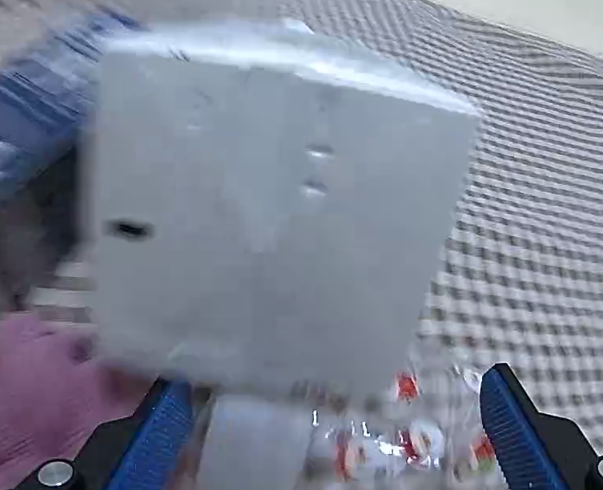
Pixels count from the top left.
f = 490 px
Input: Kindly provide the distance between the surface at x=339, y=238 and the surface at x=163, y=281.
A. 14cm
B. 4cm
C. 7cm
Output: B.
Input: Compute the depth of the surface at x=445, y=127 in camera coordinates.
A. 14cm
B. 35cm
C. 9cm
D. 22cm
Output: C.
Input: Along the viewing direction, how far away is the surface at x=38, y=405?
A. 3cm
B. 25cm
C. 12cm
D. 6cm
Output: C.
Input: Depth to the surface at x=585, y=174, please.
A. 74cm
B. 35cm
Output: B.
Input: Please compute the straight-line distance between the surface at x=365, y=199 and the surface at x=38, y=405.
A. 11cm
B. 5cm
C. 7cm
D. 15cm
Output: A.
